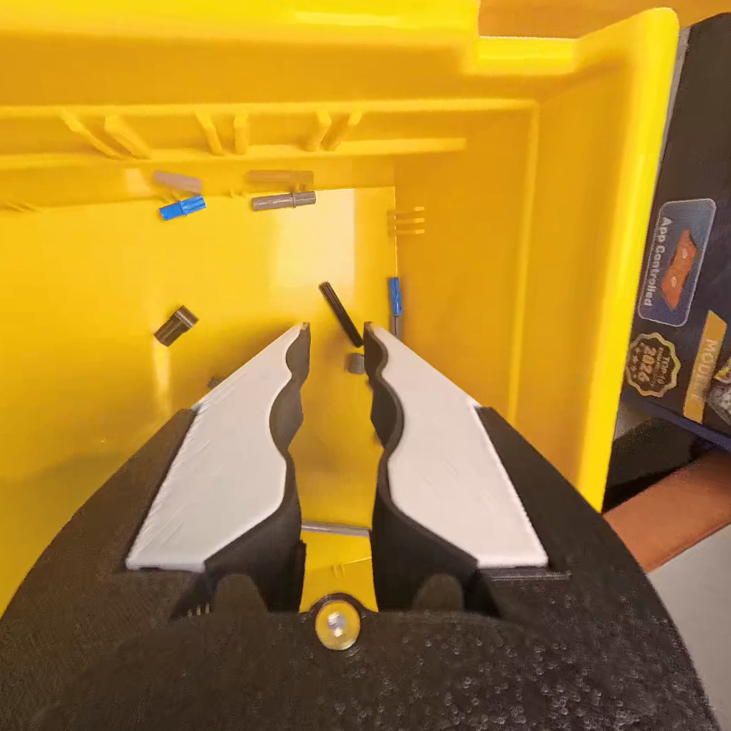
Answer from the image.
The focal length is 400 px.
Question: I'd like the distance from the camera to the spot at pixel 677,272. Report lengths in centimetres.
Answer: around 18.5 centimetres

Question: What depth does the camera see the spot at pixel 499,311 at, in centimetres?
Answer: around 11.3 centimetres

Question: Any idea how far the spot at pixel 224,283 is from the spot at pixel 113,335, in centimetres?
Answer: around 4.6 centimetres

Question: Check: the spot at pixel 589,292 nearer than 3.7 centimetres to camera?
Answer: no

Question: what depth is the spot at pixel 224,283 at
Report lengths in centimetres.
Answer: around 15.2 centimetres

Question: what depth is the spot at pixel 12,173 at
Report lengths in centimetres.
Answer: around 9.2 centimetres

